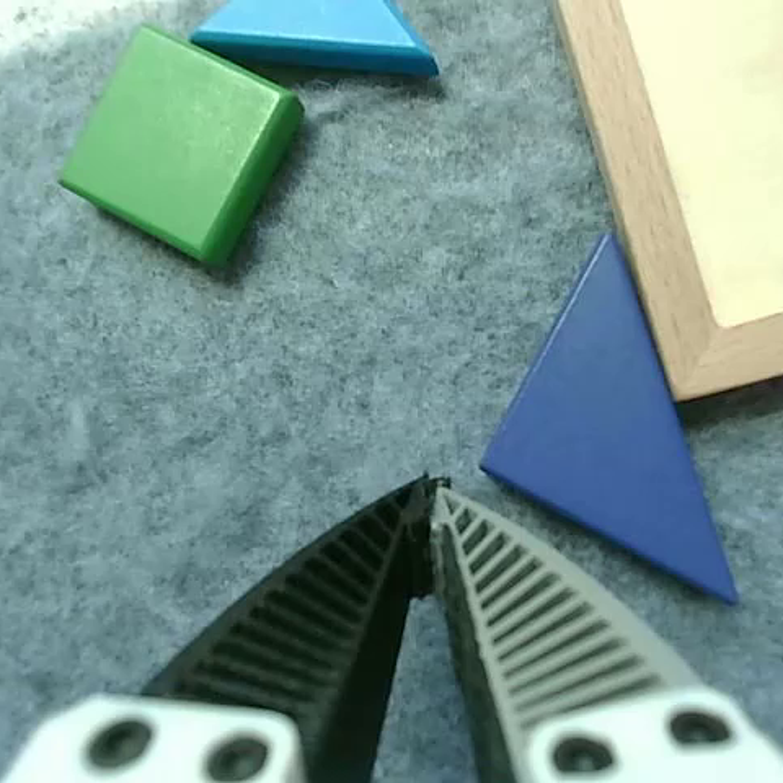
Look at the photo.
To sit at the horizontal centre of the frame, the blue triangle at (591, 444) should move left.
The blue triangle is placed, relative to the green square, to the right in this shot.
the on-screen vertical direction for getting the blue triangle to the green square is up
